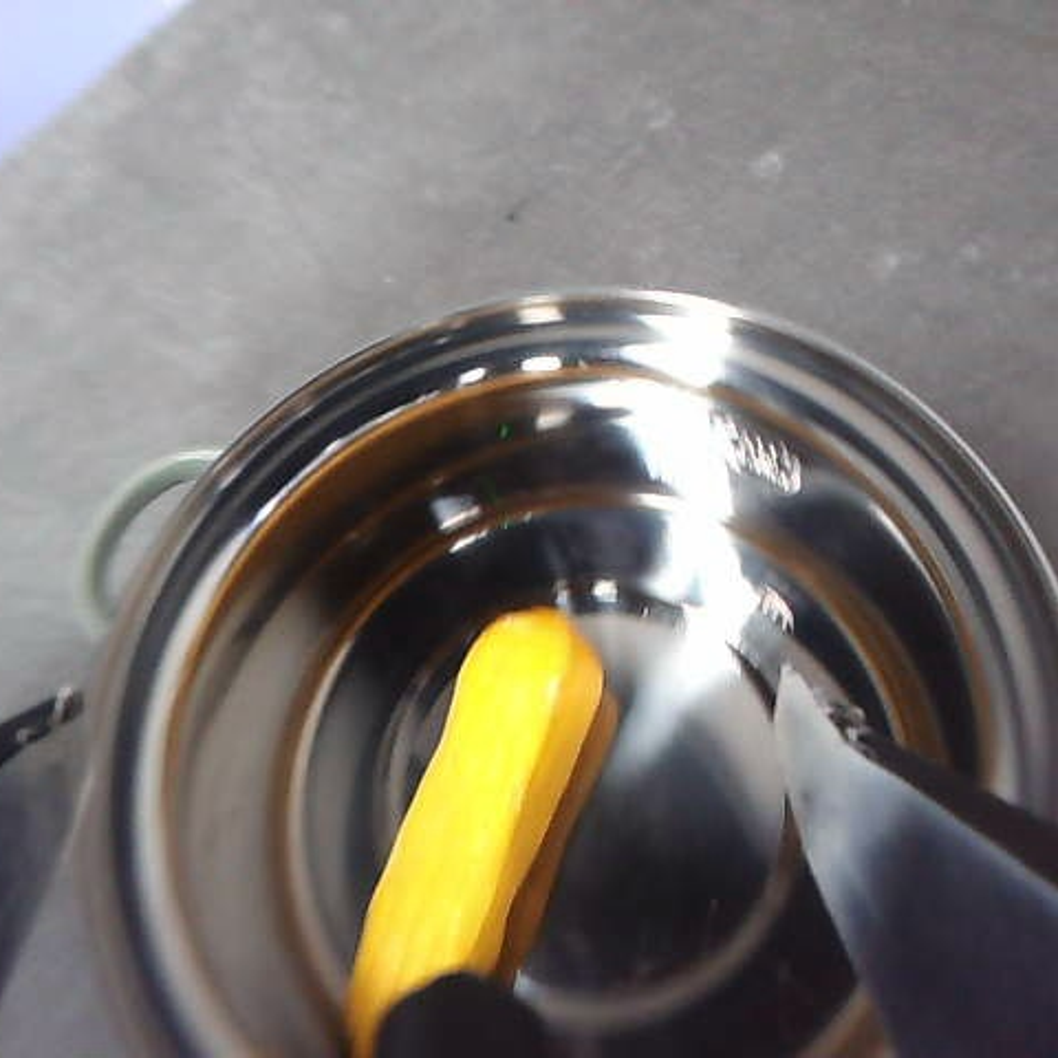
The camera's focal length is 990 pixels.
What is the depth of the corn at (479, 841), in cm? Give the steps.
Real span ≈ 4.7 cm
Edges: (405, 813), (553, 870)
Span in pixels = √((553 - 405)² + (870 - 813)²) = 159 px
Distance = focal length × real span / span in pixels = 990 × 4.7 / 159 = 29.3 cm
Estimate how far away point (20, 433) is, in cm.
50.3
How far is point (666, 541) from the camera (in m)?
0.307
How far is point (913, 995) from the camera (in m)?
0.103
